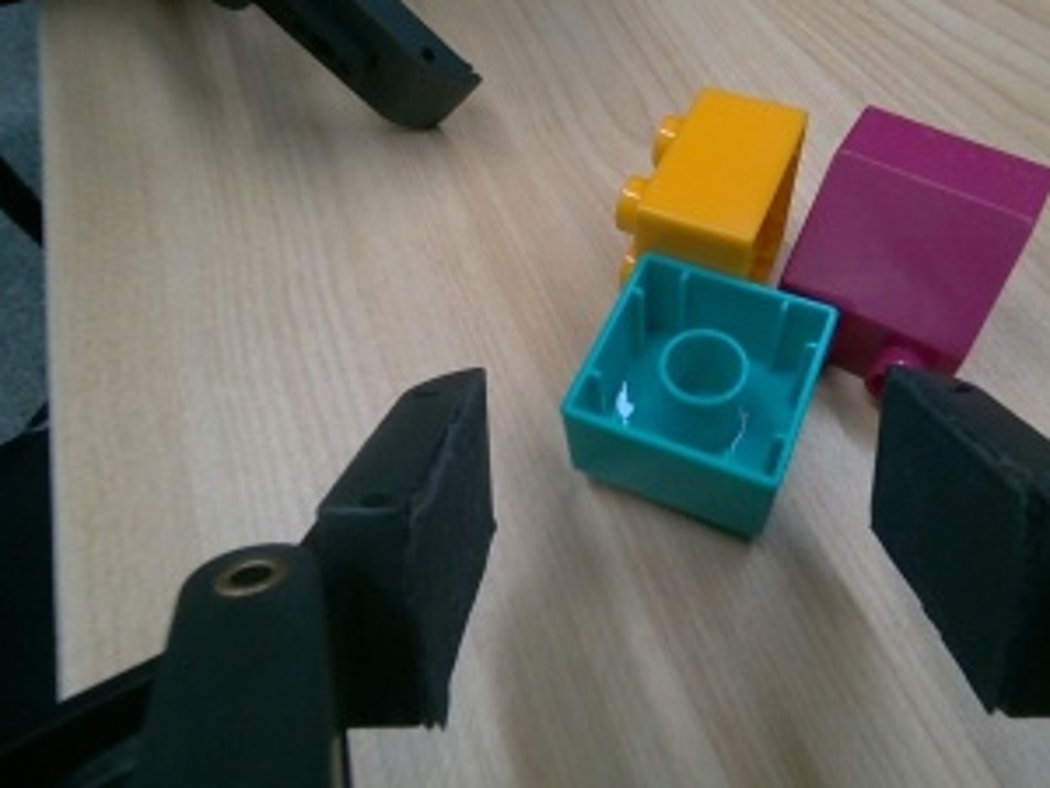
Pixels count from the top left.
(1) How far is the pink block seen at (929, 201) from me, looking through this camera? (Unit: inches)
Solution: 4.5
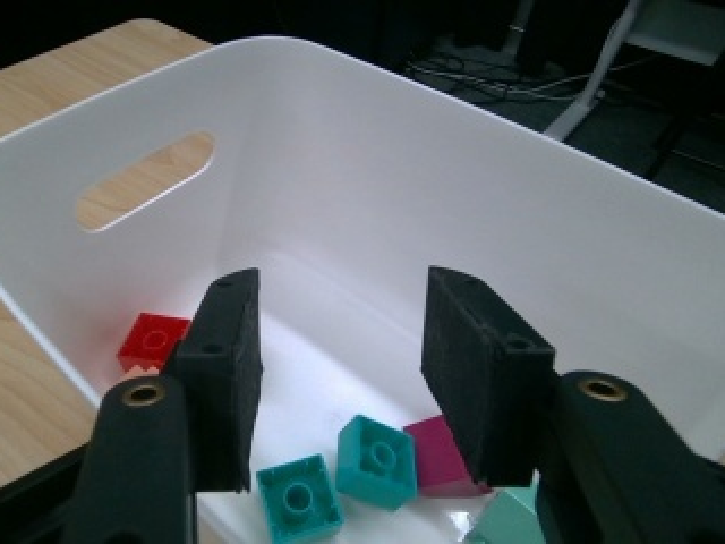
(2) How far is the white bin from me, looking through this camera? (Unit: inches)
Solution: 10.4
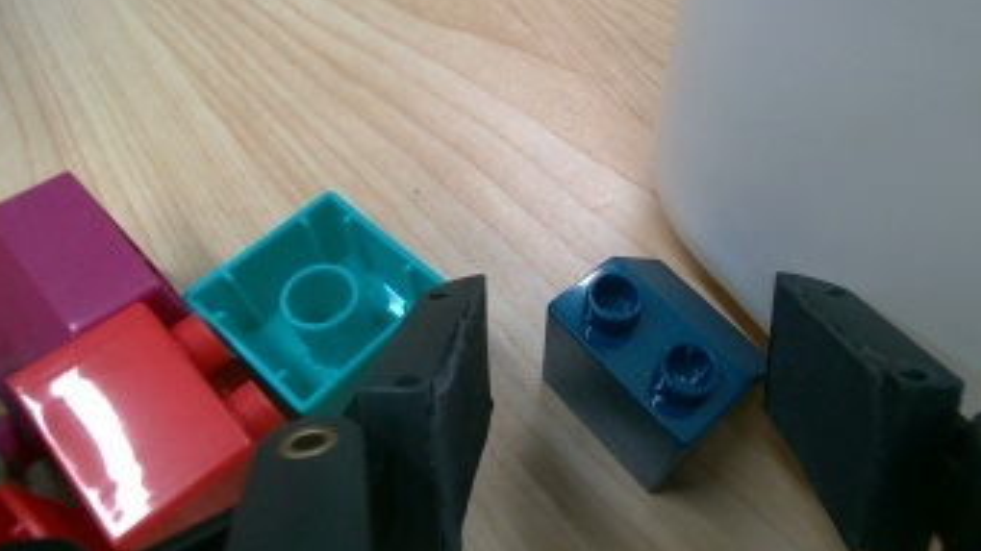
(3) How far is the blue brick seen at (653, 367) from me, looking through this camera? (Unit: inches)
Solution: 4.1
